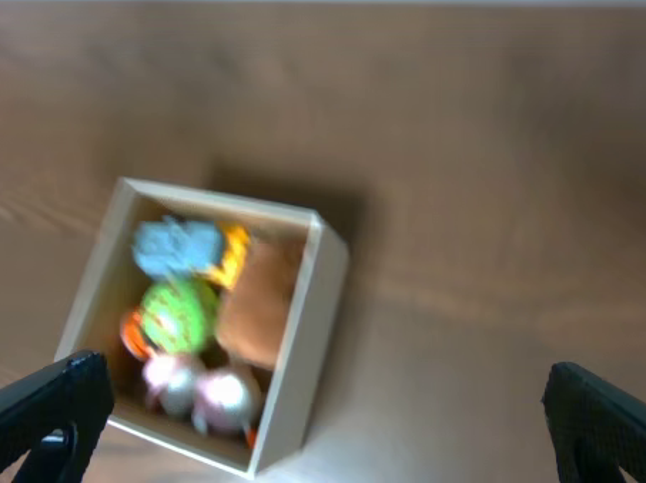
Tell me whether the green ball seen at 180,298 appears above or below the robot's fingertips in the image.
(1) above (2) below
1
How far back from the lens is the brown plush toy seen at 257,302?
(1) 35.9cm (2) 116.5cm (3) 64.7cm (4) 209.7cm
1
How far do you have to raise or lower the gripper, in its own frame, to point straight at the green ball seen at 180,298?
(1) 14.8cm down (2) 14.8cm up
1
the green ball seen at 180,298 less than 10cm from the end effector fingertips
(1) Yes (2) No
2
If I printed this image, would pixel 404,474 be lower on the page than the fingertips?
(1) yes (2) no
1
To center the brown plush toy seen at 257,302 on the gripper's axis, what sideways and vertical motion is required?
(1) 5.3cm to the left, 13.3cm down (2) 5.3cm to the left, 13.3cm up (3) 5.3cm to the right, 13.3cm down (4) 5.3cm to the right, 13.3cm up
1
